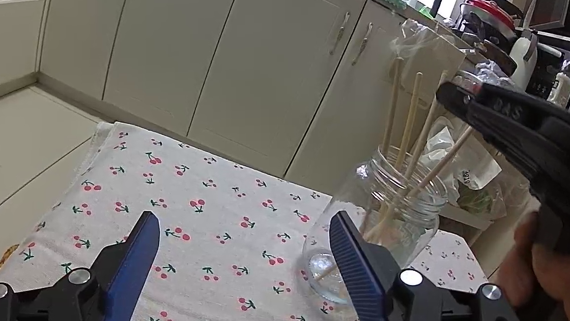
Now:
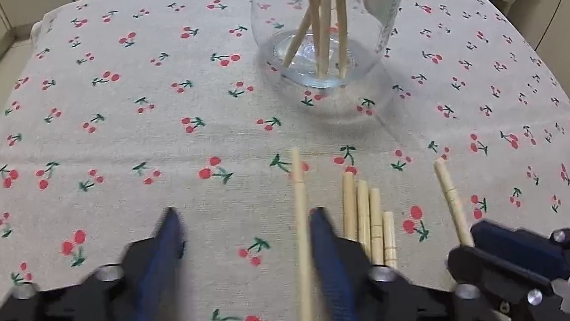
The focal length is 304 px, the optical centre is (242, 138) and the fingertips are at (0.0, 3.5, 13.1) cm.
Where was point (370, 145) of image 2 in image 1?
out of view
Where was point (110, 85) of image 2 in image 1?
[181, 242]
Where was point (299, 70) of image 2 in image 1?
[325, 286]
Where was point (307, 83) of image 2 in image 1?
[326, 297]
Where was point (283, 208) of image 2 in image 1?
out of view
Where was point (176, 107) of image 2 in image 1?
[234, 286]
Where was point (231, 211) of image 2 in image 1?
out of view
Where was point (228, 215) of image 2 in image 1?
out of view
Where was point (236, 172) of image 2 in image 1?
out of view
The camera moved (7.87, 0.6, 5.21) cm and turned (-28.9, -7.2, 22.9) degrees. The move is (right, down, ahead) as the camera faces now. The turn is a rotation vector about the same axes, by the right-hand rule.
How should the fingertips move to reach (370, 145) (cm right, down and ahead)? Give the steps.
Same point in image 1: out of view, so can't triangulate
Depth by eye ≈ 15.1 cm
Right of the camera ≈ 6.8 cm
Down from the camera ≈ 0.4 cm
From the fingertips = (right, down, depth) − fingertips = (6.8, 0.4, 15.1) − (0.0, 3.5, 13.1) = (6.8, -3.1, 2.0) cm
Would closing now pinch that exact spot? no
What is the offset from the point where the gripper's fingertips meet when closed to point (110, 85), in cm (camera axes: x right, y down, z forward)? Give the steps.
Same point in image 1: (181, 242)
Lens distortion: too large to triangulate
Depth by eye ≈ 18.0 cm
Right of the camera ≈ -8.5 cm
Down from the camera ≈ -3.4 cm
From the fingertips = (right, down, depth) − fingertips = (-8.5, -3.4, 18.0) − (0.0, 3.5, 13.1) = (-8.5, -6.9, 4.9) cm
Would closing now pinch that exact spot? no
